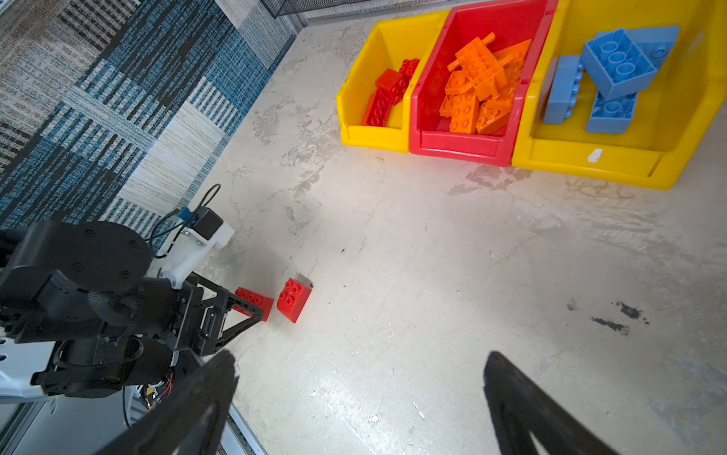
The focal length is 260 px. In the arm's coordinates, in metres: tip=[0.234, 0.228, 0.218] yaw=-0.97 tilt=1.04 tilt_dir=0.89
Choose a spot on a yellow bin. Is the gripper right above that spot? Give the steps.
Yellow bin: at (642, 157)
Where the gripper would land: (446, 372)
Gap right in the image ≈ 0.194 m
Gap up in the image ≈ 0.146 m
Image right, in the arm's axes = (cos(yaw), sin(yaw)) = (cos(-0.97), sin(-0.97)) = (0.565, -0.825)
Image up, in the arm's axes = (-sin(yaw), cos(yaw)) = (0.825, 0.565)
Move = gap right × image right + gap up × image up = 0.194 × (0.565, -0.825) + 0.146 × (0.825, 0.565) = (0.230, -0.078) m
Target = tip + move = (0.234, 0.228) + (0.230, -0.078) = (0.464, 0.150) m
Length of the move = √(0.230² + (-0.078)²) = 0.243 m
Lined up (within 0.02 m)? 0.243 ≥ 0.02, so no
